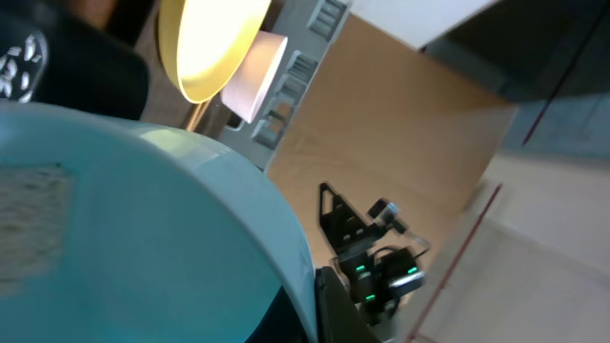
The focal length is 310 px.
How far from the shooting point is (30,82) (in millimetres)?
129

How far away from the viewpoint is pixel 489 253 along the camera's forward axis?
2061 mm

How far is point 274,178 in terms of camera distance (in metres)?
1.05

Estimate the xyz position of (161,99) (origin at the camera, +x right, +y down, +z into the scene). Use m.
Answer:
(-0.121, -0.060, 0.254)

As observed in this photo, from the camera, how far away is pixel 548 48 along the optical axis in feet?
5.53

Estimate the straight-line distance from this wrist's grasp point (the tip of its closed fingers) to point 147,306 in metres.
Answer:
0.08

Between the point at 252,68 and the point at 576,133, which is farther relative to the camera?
the point at 576,133

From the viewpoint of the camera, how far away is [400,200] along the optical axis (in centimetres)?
111.1

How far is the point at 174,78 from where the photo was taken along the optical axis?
212mm

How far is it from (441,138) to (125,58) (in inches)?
43.45

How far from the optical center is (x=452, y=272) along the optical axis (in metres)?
2.27

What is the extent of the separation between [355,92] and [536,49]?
1347 mm

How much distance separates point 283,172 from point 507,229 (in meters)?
1.72

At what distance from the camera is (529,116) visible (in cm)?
206.0

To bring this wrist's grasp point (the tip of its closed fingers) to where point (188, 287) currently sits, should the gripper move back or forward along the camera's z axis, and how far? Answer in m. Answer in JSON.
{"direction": "forward", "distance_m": 0.035}

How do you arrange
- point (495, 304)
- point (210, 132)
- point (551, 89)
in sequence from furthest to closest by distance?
point (495, 304), point (551, 89), point (210, 132)

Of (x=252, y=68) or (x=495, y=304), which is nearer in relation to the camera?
(x=252, y=68)

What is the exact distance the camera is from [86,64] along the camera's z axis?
13.5 centimetres

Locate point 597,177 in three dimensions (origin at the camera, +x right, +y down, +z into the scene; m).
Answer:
(1.554, 0.030, 1.646)

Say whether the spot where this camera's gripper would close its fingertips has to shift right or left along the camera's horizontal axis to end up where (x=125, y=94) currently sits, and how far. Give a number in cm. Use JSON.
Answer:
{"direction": "left", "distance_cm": 8.4}

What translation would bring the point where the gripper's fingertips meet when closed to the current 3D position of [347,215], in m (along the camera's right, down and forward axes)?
(0.060, 0.031, 0.364)

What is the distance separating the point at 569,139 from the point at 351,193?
5.308 ft

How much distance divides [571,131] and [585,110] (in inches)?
5.25

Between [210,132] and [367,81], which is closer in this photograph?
[210,132]

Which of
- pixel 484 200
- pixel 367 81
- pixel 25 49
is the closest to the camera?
pixel 25 49

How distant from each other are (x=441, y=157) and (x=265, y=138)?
81.0cm

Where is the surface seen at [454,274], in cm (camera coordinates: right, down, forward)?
(107.2, 75.4, 225.4)
